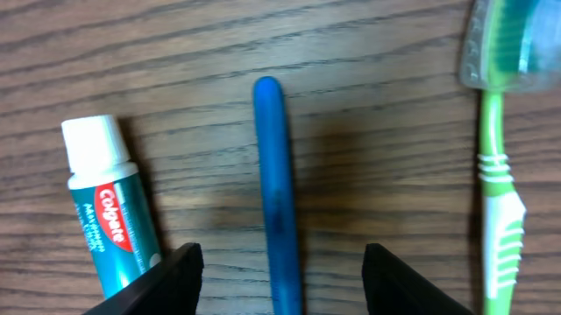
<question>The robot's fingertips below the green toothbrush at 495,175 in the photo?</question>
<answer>Yes.</answer>
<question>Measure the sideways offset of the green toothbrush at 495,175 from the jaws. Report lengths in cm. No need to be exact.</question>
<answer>From here, 7 centimetres right.</answer>
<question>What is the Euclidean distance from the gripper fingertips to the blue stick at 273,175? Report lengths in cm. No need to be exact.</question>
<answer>That's about 3 centimetres.</answer>
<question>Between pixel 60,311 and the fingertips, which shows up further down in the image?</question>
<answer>Pixel 60,311 is further down in the image.</answer>
